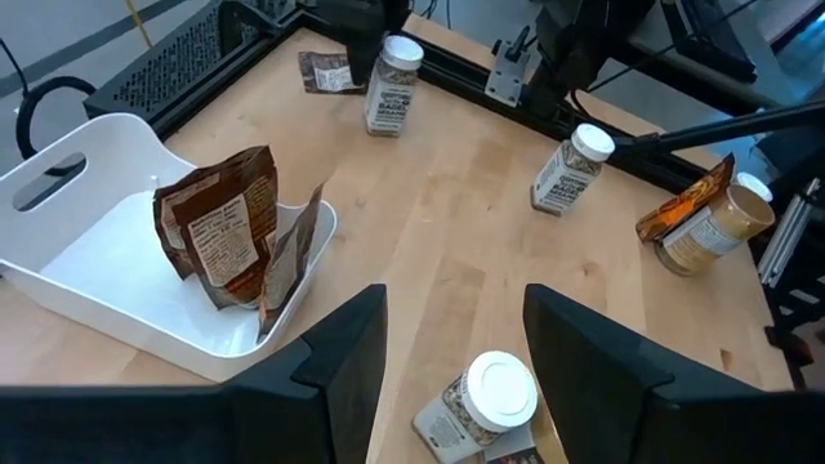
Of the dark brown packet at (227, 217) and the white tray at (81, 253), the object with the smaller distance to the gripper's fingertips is the dark brown packet.
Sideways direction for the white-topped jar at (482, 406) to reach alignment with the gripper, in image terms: left.
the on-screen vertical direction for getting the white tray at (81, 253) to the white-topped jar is down
